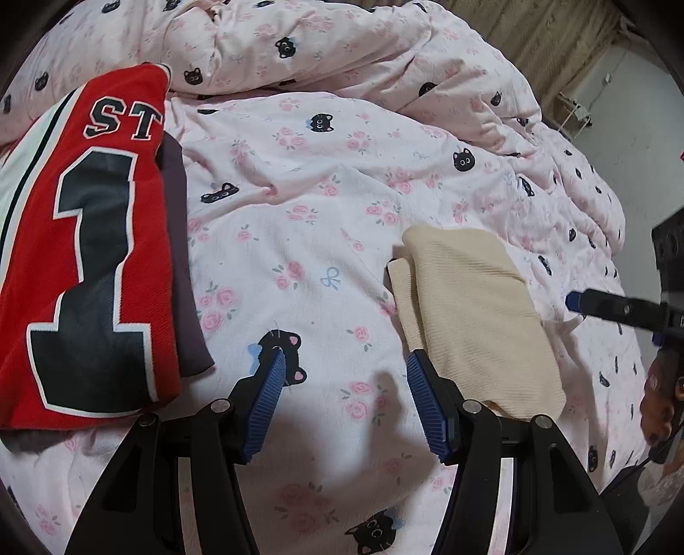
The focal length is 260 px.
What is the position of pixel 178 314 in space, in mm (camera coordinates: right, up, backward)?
(-69, -11, -95)

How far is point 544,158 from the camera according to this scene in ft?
1.051

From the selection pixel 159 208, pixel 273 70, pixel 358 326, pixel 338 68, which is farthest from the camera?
pixel 338 68

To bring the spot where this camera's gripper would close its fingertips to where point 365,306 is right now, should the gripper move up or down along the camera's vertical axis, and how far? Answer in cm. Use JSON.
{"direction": "up", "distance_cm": 2.3}

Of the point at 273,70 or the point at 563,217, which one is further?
the point at 563,217

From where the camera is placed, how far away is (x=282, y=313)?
0.148 meters

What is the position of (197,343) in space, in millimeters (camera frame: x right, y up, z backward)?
(-66, -26, -104)

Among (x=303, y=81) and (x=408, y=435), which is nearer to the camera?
(x=408, y=435)

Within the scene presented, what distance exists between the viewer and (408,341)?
6.08 inches

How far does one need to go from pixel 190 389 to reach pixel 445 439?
4.57 inches

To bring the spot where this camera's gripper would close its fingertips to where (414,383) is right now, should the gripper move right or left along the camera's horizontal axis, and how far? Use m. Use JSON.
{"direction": "right", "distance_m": 0.031}

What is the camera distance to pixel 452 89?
0.254m

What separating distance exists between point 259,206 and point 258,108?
0.169 m

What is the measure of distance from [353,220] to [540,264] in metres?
0.271

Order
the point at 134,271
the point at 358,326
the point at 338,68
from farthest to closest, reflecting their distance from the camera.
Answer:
the point at 338,68 > the point at 358,326 > the point at 134,271

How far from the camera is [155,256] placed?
7.8 cm

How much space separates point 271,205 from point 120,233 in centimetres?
13.0

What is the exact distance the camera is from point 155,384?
0.202 feet

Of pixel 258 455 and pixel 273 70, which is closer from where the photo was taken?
pixel 258 455

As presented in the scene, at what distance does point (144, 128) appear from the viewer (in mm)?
98

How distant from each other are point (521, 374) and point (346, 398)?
107mm

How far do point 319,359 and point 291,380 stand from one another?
0.064 ft

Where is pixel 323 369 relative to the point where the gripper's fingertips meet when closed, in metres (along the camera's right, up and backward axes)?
(-0.010, -0.008, -0.003)

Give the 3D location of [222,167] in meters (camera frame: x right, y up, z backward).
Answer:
(-0.103, 0.103, -0.190)

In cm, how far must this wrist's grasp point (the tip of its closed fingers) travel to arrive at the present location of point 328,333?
2.0

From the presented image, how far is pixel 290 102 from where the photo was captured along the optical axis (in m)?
0.252

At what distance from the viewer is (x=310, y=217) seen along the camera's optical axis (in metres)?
0.187
